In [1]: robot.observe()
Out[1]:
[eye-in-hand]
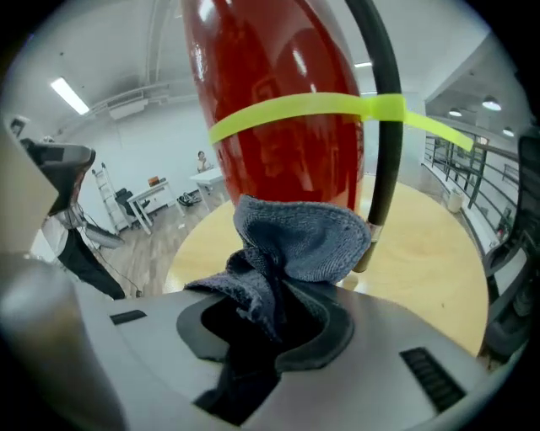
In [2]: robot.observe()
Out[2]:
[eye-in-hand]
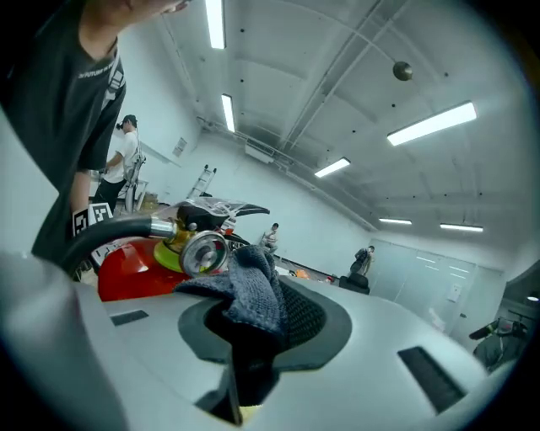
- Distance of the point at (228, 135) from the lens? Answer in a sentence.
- I'd say 13.6 feet.
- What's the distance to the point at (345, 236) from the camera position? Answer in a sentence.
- Its depth is about 15.7 feet.
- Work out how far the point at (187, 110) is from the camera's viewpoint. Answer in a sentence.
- I'd estimate 9.2 feet.
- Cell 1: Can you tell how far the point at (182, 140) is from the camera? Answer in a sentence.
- That's 10.0 feet.
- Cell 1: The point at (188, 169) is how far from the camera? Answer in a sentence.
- The point at (188, 169) sits about 11.3 feet away.
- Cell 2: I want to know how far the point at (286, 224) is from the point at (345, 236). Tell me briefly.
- Roughly 8.5 feet.
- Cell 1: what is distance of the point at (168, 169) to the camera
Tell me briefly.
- Estimated at 10.1 feet.
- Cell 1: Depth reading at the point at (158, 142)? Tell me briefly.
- Around 8.7 feet.
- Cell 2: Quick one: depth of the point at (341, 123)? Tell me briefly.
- Depth: 7.3 feet.
